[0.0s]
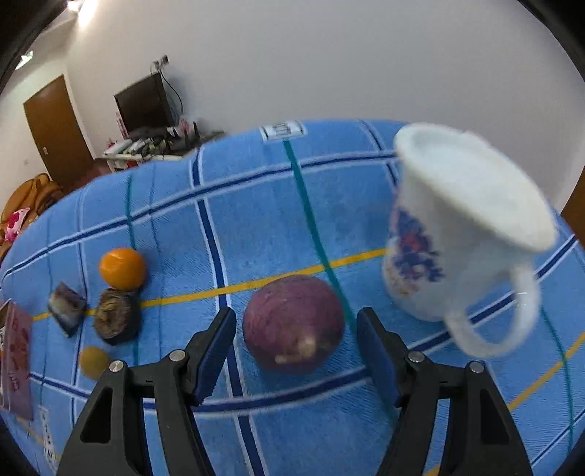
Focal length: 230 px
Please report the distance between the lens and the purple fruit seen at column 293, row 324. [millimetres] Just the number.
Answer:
89
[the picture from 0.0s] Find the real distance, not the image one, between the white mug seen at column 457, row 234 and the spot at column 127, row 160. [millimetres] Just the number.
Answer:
2071
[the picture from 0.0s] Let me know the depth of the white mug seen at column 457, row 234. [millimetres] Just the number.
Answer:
69
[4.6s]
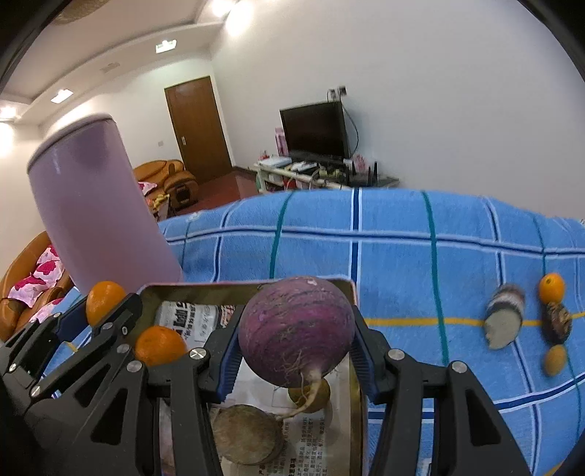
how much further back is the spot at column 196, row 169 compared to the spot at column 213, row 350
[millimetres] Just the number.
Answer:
3600
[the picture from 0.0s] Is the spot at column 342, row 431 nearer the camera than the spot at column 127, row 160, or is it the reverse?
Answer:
spot at column 342, row 431
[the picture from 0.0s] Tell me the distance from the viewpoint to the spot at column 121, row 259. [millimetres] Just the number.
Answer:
135
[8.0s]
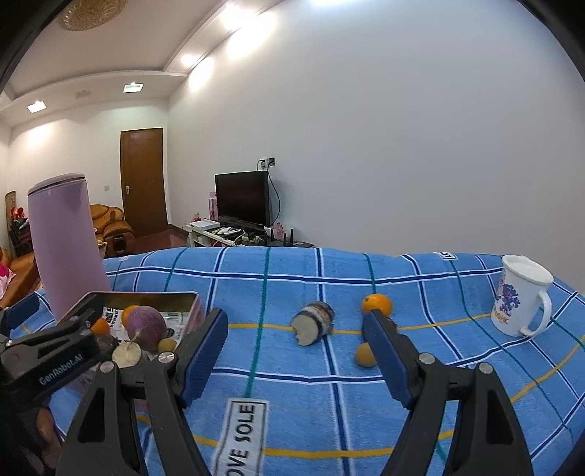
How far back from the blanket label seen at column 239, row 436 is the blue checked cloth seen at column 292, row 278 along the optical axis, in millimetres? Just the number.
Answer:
192
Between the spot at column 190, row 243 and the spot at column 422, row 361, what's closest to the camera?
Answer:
spot at column 422, row 361
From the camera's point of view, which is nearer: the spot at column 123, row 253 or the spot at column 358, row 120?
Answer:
spot at column 358, row 120
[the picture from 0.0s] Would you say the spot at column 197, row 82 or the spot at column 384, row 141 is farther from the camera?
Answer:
spot at column 197, row 82
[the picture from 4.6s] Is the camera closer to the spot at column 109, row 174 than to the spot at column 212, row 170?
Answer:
yes
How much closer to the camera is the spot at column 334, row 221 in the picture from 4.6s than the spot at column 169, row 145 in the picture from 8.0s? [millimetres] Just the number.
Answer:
3122
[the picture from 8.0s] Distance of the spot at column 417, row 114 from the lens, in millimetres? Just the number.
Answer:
933
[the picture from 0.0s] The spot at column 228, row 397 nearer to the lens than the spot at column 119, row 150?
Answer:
yes
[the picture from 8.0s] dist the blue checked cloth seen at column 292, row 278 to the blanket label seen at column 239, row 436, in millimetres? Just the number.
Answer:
223
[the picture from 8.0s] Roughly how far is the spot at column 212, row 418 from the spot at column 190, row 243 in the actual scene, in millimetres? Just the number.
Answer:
2618
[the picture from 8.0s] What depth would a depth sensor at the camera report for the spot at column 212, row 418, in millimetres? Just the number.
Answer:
143
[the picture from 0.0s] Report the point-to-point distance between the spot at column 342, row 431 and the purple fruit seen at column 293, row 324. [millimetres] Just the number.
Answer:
70
